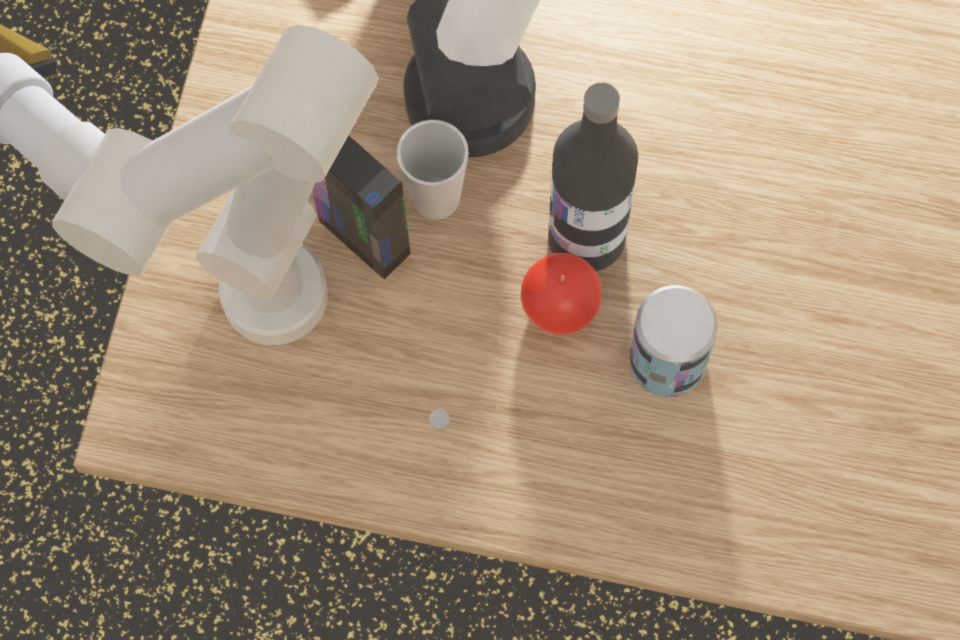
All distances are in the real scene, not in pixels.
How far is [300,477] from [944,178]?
69.3cm

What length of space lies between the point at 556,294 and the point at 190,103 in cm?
43.5

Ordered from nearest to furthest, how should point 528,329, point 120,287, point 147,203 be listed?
point 147,203
point 528,329
point 120,287

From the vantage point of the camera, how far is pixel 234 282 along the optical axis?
5.722 feet

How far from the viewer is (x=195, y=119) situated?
56.35 inches

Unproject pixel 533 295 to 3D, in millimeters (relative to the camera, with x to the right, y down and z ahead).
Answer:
(50, -23, 1816)

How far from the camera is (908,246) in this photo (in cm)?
189.3

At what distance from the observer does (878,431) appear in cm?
183.1

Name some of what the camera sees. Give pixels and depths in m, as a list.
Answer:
- bottle [593,182]: 1.701 m
- coin [439,419]: 1.837 m

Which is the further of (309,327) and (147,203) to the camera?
(309,327)

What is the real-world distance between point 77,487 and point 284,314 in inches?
36.58

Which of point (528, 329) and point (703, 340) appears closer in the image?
point (703, 340)

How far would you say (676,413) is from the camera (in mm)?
1839

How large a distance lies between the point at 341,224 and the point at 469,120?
159 millimetres

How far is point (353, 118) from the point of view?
139.5 cm

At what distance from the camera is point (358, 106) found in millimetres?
1396

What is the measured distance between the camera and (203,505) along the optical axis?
2.651m

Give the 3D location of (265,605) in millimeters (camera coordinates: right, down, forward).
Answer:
(-286, 381, 2603)
